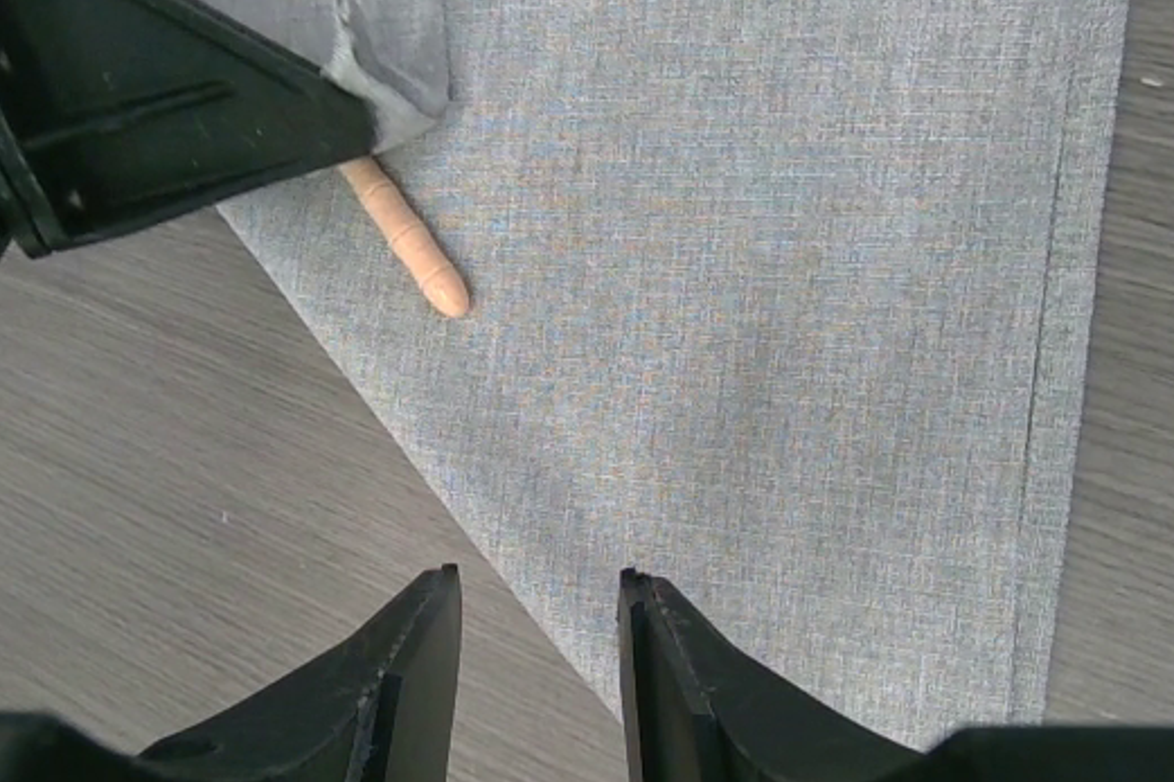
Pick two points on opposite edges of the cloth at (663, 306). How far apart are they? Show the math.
True size ~ 22.8 cm
Opposite edges: (259, 259), (1082, 355)
Apparent size = sqrt((1082 - 259)**2 + (355 - 259)**2) = 829 px
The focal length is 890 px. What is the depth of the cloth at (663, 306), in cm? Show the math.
Distance from the camera = focal length * true size / apparent size = 890 * 22.8 / 829 = 24.5 cm
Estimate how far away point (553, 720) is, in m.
0.27
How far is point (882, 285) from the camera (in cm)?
21.8
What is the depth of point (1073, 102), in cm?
19.9
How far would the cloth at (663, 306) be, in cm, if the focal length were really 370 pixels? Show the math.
Distance from the camera = focal length * true size / apparent size = 370 * 22.8 / 829 = 10.2 cm
